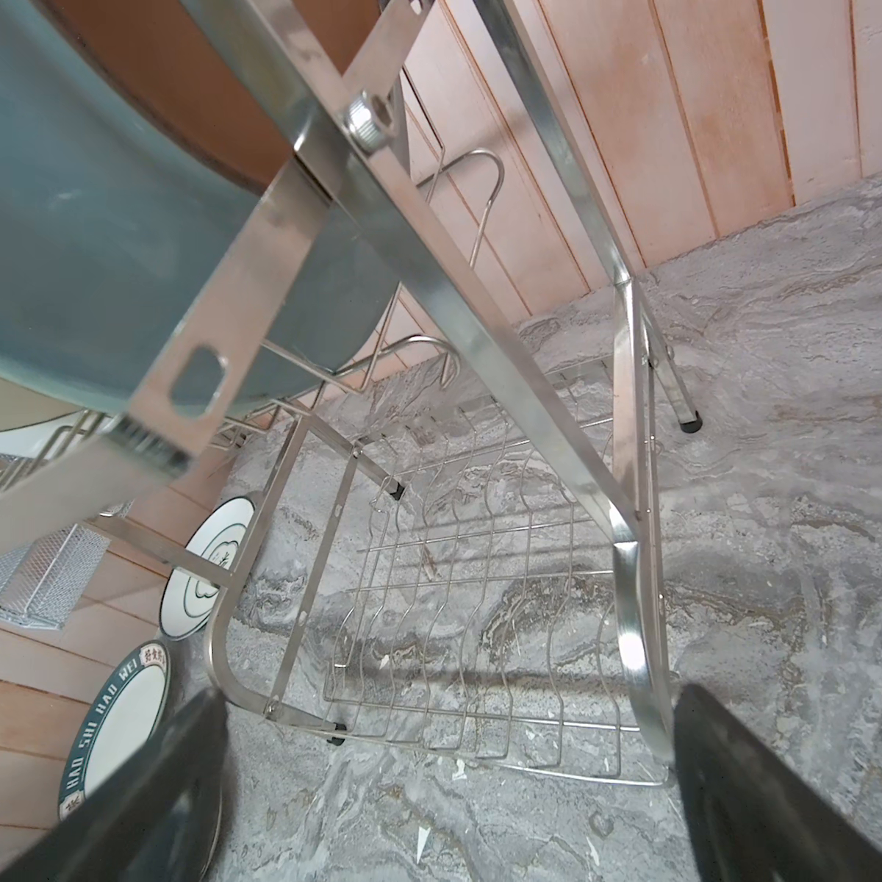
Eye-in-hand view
required lateral move for the dish rack at x=587, y=703: right
TCP to the dish rack at x=587, y=703 along tool axis: 15.5cm
